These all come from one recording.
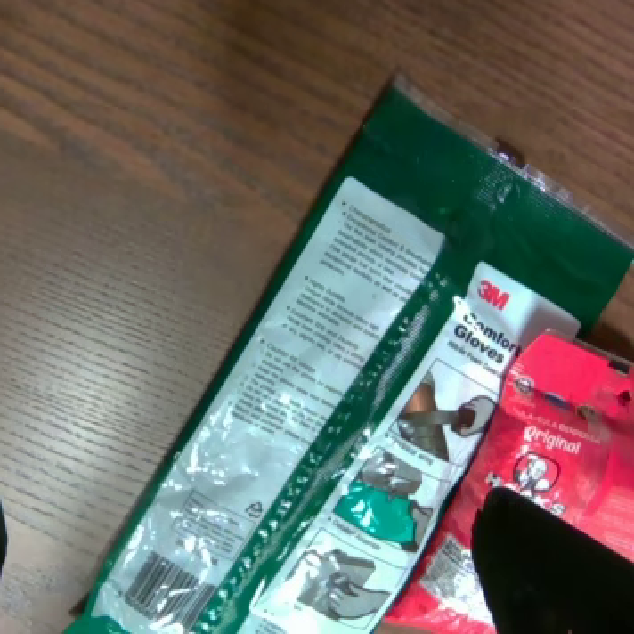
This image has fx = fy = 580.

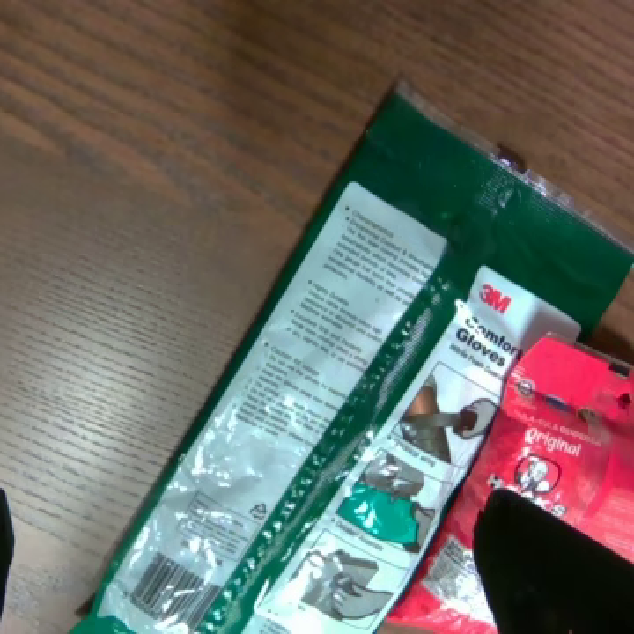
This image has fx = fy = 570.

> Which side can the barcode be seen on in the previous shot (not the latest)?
left
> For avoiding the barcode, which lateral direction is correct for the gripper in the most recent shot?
right
